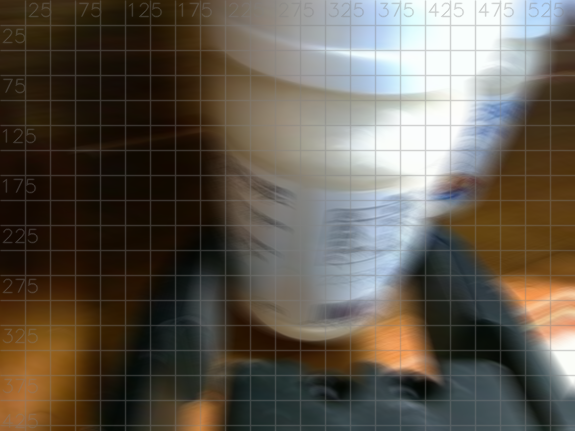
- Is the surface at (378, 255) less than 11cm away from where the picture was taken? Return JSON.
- {"result": true}
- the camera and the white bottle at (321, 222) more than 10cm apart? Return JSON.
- {"result": false}
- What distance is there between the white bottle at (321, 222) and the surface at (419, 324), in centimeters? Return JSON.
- {"result_cm": 4.6}
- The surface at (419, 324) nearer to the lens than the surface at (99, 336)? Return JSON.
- {"result": true}
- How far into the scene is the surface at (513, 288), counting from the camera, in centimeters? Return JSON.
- {"result_cm": 14.0}
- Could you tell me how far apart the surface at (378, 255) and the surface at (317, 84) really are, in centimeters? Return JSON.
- {"result_cm": 3.9}
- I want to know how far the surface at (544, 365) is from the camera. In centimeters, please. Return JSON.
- {"result_cm": 6.4}
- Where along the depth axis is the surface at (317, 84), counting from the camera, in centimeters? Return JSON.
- {"result_cm": 5.7}
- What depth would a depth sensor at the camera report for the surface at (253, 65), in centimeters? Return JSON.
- {"result_cm": 6.1}
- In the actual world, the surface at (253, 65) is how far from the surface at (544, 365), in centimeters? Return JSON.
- {"result_cm": 6.9}
